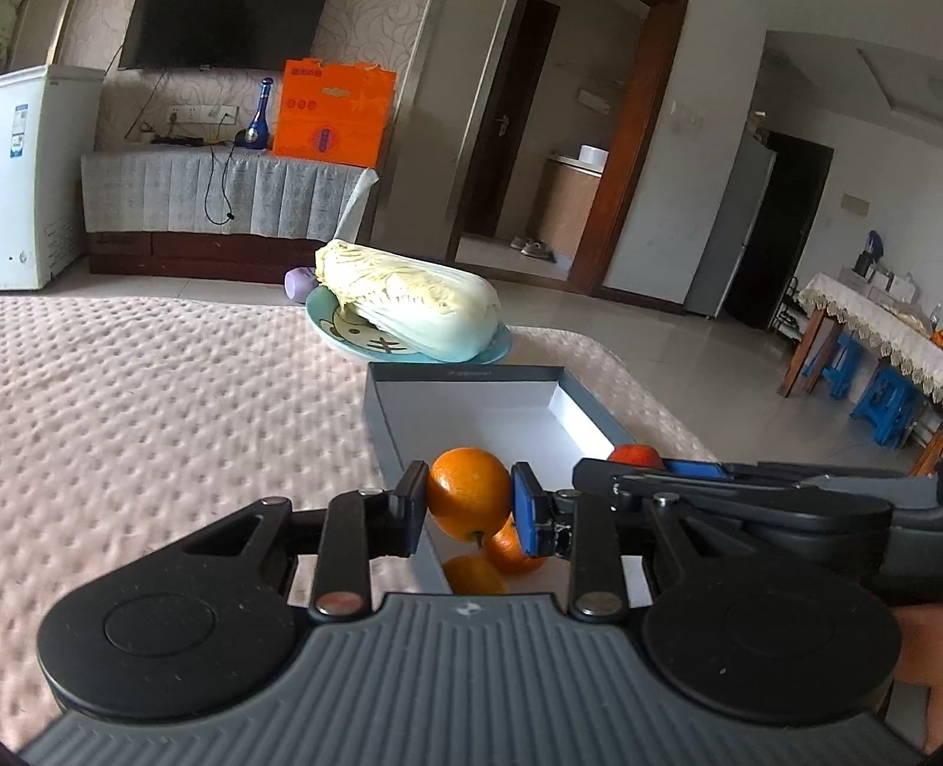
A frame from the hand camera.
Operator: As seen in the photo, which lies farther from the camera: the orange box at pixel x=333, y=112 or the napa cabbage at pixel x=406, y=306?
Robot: Farther: the orange box
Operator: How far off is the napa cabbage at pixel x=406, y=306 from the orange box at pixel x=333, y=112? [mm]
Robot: Best guess: 1333mm.
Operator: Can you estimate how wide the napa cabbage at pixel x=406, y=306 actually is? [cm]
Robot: Best guess: 7.4cm.
